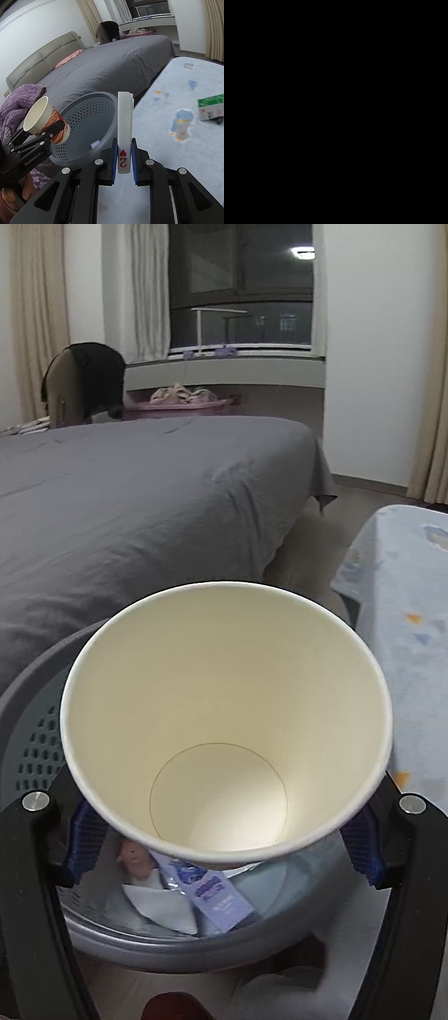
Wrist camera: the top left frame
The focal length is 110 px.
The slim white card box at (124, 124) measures 1.5 centimeters across.
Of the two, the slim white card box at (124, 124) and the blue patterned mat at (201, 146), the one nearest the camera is the slim white card box.
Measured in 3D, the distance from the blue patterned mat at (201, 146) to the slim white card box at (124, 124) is 16.2 centimeters.
